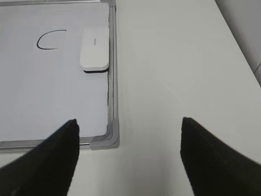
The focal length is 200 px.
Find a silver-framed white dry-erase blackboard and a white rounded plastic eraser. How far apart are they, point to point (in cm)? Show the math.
Silver-framed white dry-erase blackboard: pixel (113, 61), depth: about 44.7 cm
White rounded plastic eraser: pixel (95, 48), depth: about 43.3 cm
Offset across the image: about 4.5 cm
Depth offset = 44.7 - 43.3 = 1.4 cm
Straight-line distance = sqrt(offset across the image^2 + depth offset^2) = sqrt(4.5^2 + 1.4^2) = 4.7 cm
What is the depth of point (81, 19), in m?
0.537
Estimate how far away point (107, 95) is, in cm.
38.6
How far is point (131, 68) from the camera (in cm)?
44.1
